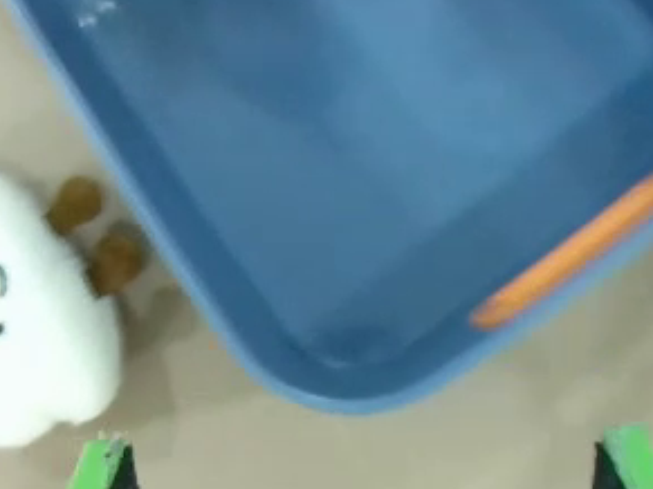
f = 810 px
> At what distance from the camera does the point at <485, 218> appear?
29.5 cm
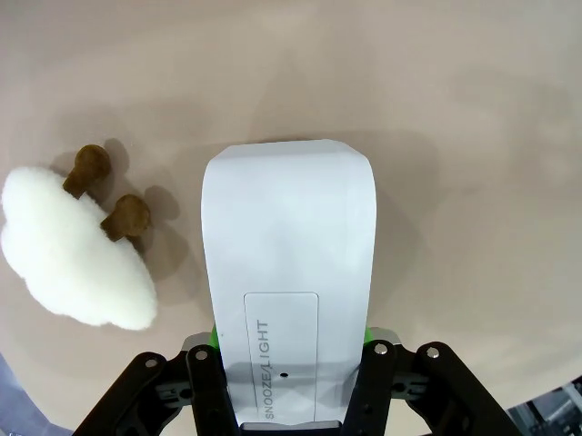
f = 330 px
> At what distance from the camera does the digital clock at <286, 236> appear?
8.5 cm
